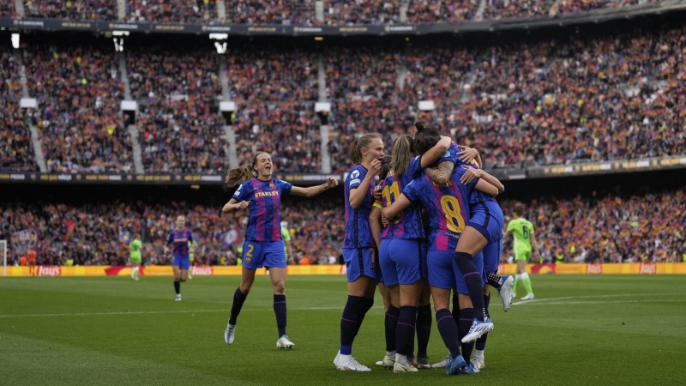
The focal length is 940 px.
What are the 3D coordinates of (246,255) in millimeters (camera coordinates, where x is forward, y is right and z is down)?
(13367, -1378, 888)

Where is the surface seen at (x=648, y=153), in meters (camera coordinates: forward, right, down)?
(49.34, 16.11, -2.10)

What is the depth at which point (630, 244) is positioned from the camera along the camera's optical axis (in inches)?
1912

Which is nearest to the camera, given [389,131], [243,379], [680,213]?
[243,379]

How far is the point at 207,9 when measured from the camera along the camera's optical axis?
58.9 meters

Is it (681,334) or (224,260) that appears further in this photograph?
(224,260)

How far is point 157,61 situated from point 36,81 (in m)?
7.41

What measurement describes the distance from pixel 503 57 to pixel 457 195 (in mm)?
50190

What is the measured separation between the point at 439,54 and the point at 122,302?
39.3m

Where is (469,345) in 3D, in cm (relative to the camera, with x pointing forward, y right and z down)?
(944, 128, 153)

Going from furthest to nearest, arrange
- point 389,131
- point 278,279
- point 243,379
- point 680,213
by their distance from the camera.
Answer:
point 389,131
point 680,213
point 278,279
point 243,379

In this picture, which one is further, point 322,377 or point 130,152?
point 130,152

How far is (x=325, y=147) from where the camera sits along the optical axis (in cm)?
5684

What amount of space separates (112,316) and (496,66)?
140 ft

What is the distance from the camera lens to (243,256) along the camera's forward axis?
13.4 metres

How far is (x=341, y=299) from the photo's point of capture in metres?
25.3

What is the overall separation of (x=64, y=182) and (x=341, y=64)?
746 inches

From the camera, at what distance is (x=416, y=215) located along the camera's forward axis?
9.77 m

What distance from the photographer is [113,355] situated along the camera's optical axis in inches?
463

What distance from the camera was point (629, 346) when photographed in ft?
39.6

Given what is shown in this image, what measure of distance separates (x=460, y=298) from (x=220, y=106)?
48.4m

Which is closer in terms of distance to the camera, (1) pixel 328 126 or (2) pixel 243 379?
(2) pixel 243 379

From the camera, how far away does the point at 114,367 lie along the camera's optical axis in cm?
1046
